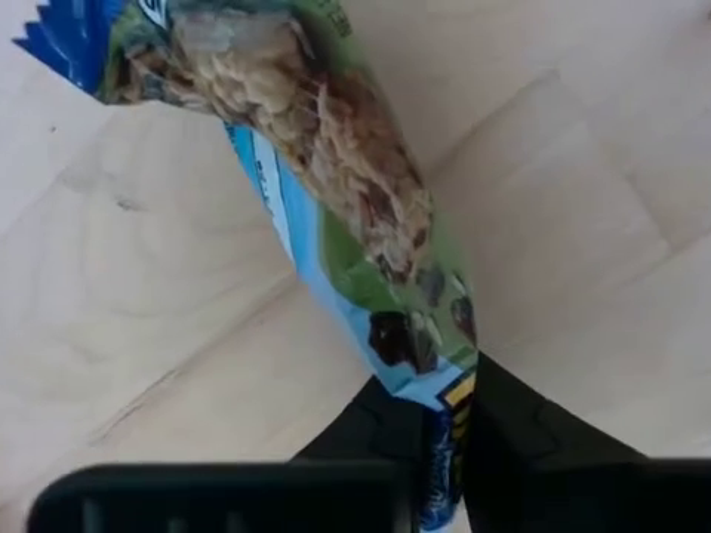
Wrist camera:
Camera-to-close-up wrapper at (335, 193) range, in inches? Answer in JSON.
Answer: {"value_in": 2.9}
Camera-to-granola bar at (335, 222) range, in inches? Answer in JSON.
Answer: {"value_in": 3.0}
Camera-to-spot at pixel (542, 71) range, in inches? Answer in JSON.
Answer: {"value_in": 3.4}
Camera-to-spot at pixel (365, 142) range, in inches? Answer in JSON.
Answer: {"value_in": 2.9}
